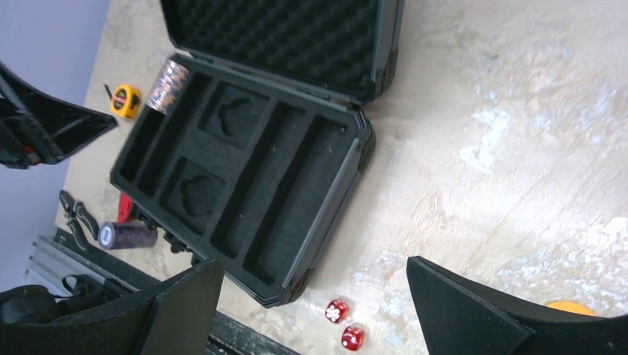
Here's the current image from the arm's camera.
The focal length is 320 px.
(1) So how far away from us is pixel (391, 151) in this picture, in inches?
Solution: 13.4 inches
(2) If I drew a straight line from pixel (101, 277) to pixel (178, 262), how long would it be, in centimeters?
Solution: 19.7 centimeters
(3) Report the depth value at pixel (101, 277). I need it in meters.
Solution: 0.552 meters
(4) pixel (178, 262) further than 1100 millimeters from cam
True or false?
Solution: false
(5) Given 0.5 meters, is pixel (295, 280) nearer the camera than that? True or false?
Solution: true
